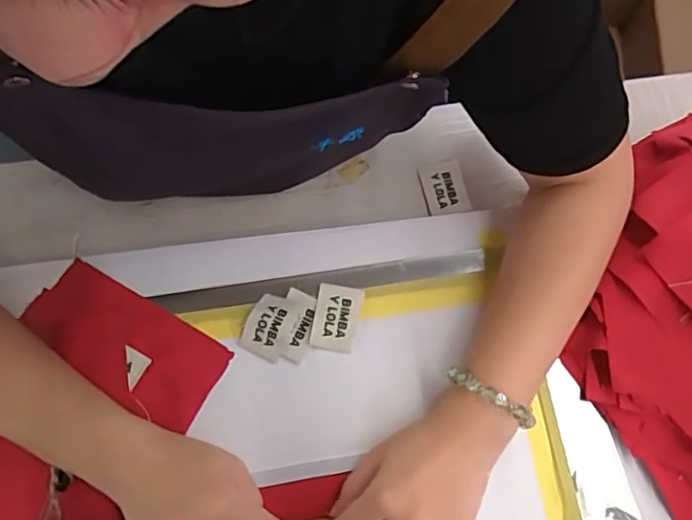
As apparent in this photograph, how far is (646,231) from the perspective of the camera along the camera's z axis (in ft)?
1.308

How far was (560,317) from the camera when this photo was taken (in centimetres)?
38.3

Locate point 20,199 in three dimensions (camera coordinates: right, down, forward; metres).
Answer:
(-0.278, -0.051, 0.474)

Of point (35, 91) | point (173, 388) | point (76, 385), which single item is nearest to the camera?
point (35, 91)

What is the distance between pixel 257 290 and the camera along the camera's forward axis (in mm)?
437

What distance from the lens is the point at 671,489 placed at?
0.395 meters

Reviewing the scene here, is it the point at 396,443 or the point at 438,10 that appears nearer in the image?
the point at 438,10

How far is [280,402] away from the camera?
0.417m

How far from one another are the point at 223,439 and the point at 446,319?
0.627 ft

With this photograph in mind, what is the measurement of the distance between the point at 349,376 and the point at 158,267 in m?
0.233

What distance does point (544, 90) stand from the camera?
353 mm

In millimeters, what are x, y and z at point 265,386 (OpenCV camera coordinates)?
(-61, 96, 420)

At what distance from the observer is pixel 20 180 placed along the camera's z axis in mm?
476

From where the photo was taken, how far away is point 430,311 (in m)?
0.436

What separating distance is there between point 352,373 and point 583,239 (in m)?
0.191

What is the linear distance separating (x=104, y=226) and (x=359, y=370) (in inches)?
9.95

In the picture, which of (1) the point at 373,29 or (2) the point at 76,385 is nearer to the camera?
(1) the point at 373,29

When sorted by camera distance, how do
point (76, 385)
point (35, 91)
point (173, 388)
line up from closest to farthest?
point (35, 91)
point (76, 385)
point (173, 388)

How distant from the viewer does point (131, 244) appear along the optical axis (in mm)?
476

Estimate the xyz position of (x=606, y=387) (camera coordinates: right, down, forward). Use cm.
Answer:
(19.2, 9.4, 40.9)

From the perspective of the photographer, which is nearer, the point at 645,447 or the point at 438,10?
the point at 438,10

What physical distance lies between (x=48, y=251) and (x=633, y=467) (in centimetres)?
49.2

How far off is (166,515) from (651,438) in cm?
33.5
